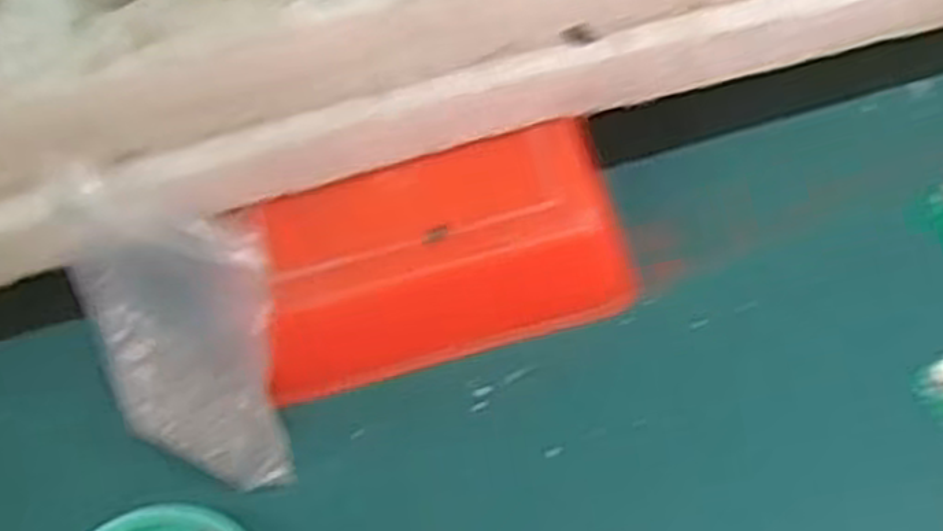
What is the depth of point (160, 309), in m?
0.291
